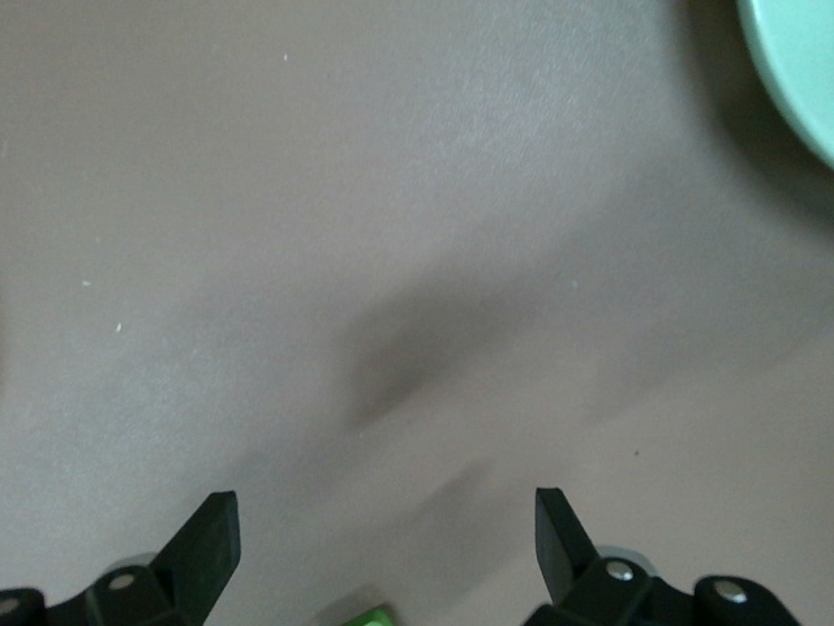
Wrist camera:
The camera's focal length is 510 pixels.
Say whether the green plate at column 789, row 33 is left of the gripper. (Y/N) N.
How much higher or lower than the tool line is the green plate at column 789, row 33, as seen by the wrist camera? Nudge it 151 millimeters up.
